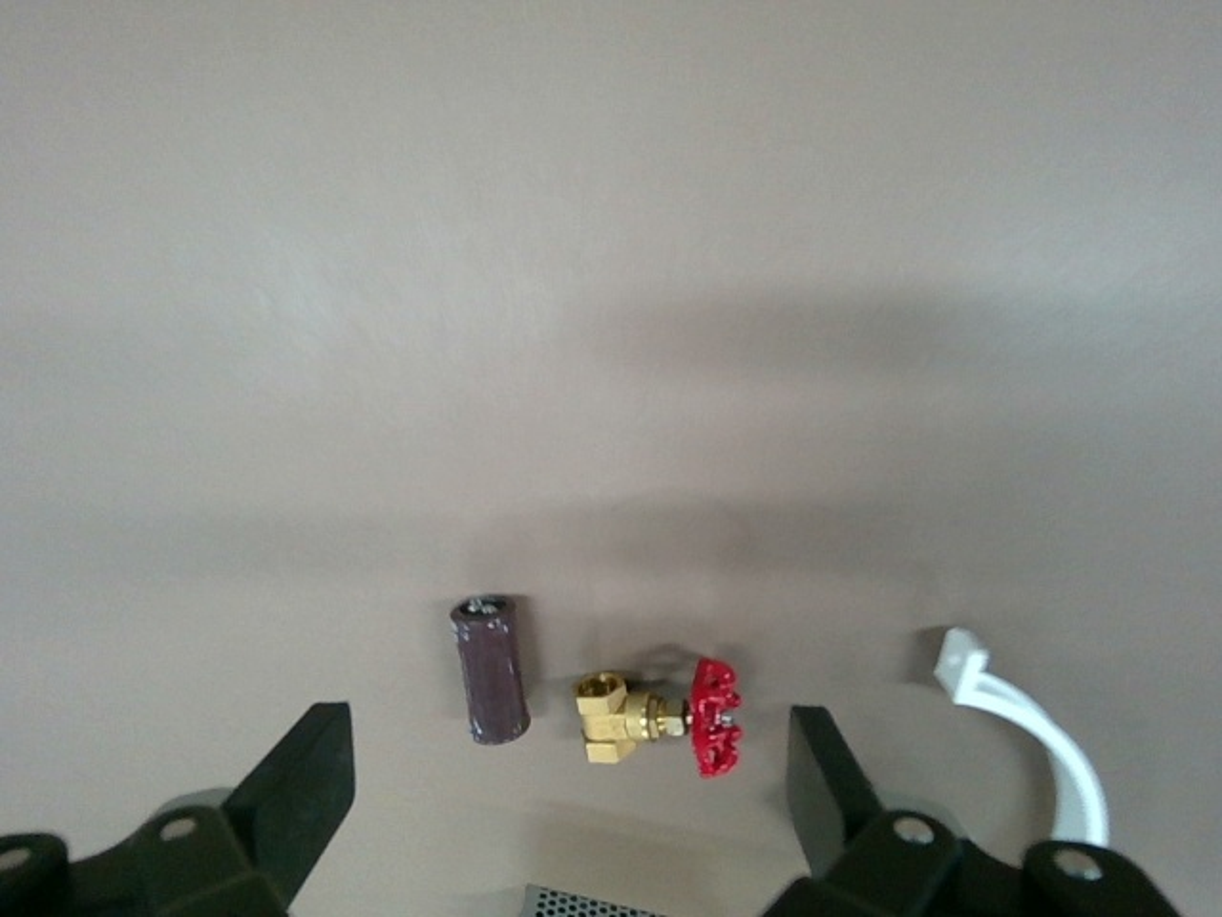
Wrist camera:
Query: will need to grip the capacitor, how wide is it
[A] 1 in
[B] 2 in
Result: A
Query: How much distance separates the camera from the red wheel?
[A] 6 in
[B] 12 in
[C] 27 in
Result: B
